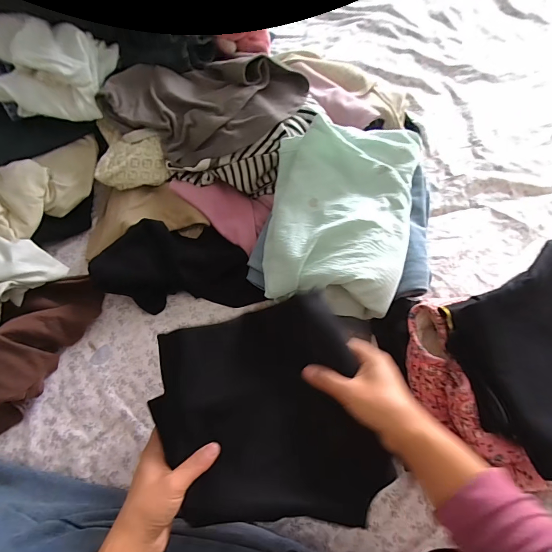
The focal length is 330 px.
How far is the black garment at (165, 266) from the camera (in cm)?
57.1
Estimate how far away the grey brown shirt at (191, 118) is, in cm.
58.9
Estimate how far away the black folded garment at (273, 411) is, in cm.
34.9
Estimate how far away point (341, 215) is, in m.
0.439
